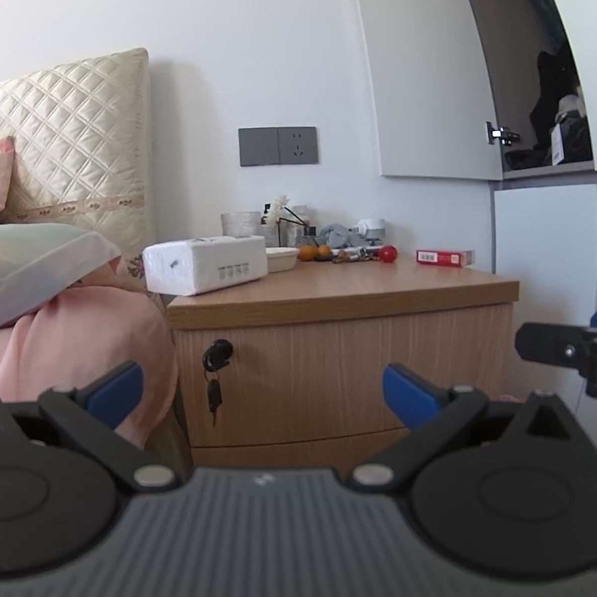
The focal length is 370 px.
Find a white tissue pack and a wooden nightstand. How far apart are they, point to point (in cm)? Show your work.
White tissue pack: at (205, 264), depth ≈ 40.0 cm
Wooden nightstand: at (341, 292), depth ≈ 37.9 cm
Offset in the image plane ≈ 14.6 cm
Depth offset = 40.0 - 37.9 = 2.1 cm
Total distance = √(offset in the image plane² + depth offset²) = √(14.6² + 2.1²) = 14.8 cm
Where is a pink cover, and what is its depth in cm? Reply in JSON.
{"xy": [69, 347], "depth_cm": 33.5}
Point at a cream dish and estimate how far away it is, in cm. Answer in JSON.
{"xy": [283, 259], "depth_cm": 56.6}
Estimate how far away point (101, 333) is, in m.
0.406
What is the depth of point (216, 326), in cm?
35.9
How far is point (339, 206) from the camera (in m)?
0.805
